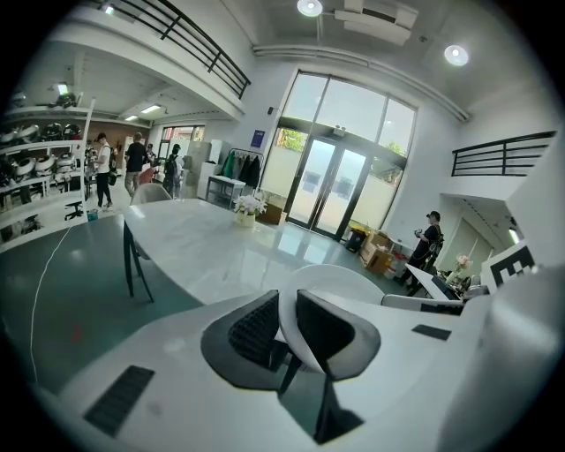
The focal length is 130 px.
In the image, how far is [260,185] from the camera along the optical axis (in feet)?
11.745

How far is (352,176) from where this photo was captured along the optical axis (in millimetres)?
2985

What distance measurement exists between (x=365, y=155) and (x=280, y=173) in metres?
2.221

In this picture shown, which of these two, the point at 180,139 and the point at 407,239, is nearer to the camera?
the point at 407,239

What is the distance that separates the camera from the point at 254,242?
0.665 m

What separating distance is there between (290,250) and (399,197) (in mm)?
3372

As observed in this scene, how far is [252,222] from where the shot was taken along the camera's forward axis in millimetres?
819

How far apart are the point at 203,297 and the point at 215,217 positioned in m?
0.580

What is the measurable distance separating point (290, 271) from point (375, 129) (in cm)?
400.4

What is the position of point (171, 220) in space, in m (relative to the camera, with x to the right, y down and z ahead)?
(-0.578, -0.028, 0.569)

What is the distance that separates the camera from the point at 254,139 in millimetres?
3001

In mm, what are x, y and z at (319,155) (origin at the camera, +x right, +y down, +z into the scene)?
(873, -1755, 3066)

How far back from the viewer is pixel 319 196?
3283 millimetres

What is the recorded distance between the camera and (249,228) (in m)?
0.796

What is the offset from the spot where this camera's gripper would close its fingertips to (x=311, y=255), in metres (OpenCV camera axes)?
(0.141, 0.112, 0.611)

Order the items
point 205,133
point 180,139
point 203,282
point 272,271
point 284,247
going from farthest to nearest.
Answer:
point 180,139
point 205,133
point 284,247
point 272,271
point 203,282

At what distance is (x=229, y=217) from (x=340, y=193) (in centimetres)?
299.5

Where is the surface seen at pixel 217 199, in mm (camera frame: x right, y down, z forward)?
(-1594, -642, 2978)

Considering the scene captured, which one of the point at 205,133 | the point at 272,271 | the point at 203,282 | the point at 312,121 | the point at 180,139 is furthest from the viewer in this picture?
the point at 180,139

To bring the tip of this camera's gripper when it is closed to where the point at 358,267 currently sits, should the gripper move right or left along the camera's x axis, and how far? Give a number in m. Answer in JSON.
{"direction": "right", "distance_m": 1.456}

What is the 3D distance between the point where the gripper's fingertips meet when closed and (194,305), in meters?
0.338

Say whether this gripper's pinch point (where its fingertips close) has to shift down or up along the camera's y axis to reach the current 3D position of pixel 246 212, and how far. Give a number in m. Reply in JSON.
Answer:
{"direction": "up", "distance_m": 0.130}

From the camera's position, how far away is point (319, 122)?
2834 mm

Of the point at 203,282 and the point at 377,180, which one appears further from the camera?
the point at 377,180

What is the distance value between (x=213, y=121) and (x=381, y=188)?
508.9 cm

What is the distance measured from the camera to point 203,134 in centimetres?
330.1

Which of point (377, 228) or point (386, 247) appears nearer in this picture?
point (386, 247)
